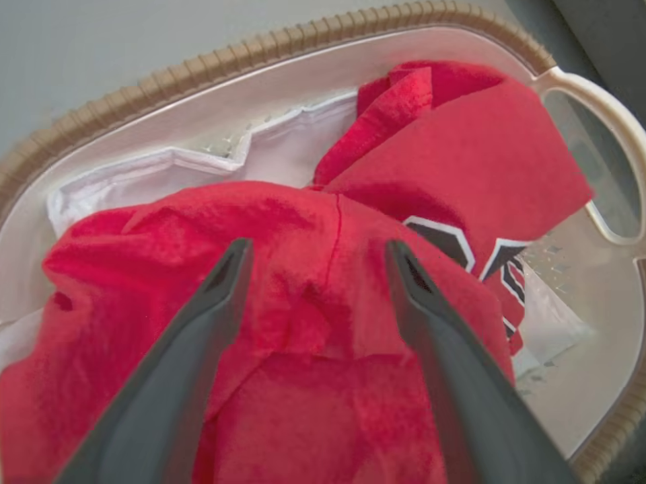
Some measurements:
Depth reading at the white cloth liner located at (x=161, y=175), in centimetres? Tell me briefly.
About 15.5 cm from the camera.
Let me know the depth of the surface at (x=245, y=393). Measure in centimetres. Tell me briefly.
That's 13.5 cm.
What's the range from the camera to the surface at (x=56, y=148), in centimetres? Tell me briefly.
Somewhere near 11.3 cm.
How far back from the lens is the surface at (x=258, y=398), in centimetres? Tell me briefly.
13.4 cm from the camera.
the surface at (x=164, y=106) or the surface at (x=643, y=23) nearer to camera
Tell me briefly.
The surface at (x=164, y=106) is nearer.
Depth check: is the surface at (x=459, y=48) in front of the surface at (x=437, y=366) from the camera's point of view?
no
